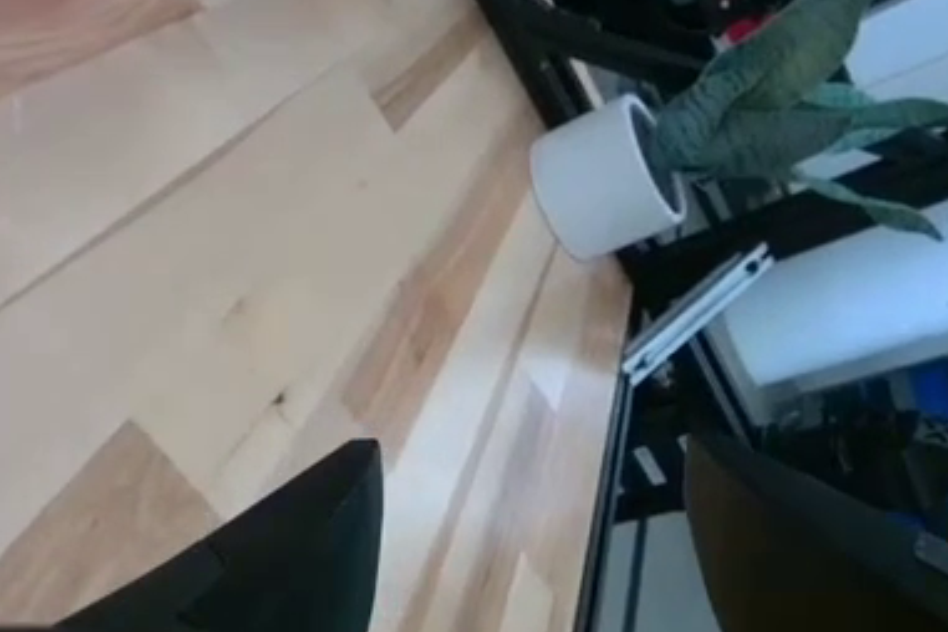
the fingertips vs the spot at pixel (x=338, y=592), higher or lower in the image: Higher.
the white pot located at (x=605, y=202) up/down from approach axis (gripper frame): Down 4.6 centimeters.
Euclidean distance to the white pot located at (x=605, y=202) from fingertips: 44.5 centimeters.
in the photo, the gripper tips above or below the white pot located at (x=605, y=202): Below.
